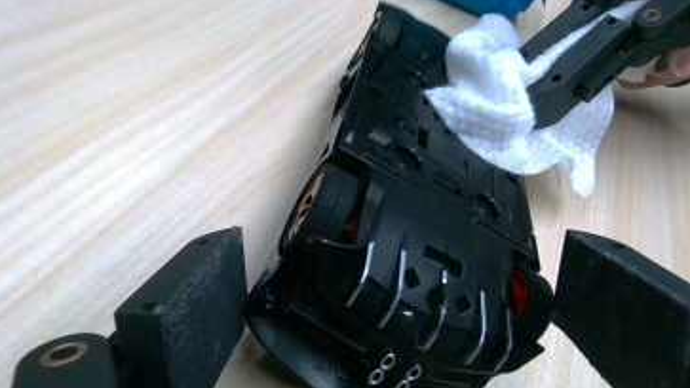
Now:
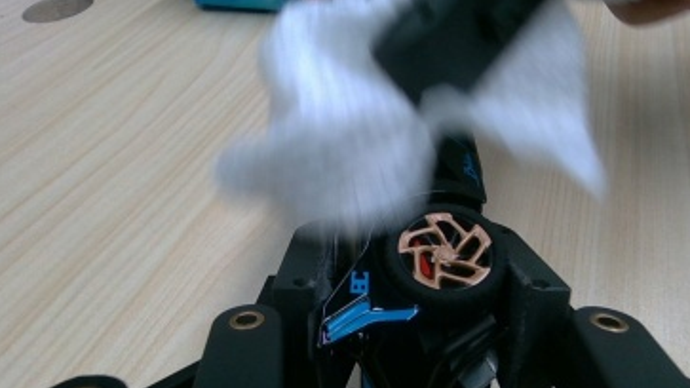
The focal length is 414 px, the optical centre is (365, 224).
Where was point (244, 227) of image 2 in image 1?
[280, 146]
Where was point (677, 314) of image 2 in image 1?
hidden
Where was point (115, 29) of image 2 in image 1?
out of view
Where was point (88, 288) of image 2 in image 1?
[94, 163]
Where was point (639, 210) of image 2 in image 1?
[633, 226]
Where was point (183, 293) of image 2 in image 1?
[211, 197]
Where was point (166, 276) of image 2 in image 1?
[191, 174]
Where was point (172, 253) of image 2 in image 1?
[198, 152]
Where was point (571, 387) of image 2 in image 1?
on the gripper
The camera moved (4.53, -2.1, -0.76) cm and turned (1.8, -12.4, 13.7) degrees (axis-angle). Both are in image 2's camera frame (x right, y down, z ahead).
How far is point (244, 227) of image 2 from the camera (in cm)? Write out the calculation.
In image 1: (280, 146)
Lens distortion: small
Corrected for the turn = (280, 146) rotated by (-1.8, 12.4, -13.7) degrees = (356, 172)
Disparity in x = 356 - 244 = 112 px
Pixels from centre = 356 - 365 = -9 px
Depth = (focal length × move right - pixels from centre × move ahead) / disparity = (414 × 4.53 - (-9) × (-0.76)) / 112 = (1875.42 - 6.84) / 112 = 1868.58 / 112 = 16.7 cm
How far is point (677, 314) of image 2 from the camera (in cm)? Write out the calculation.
In image 1: hidden, so can't triangulate
Depth ≈ 13.3 cm
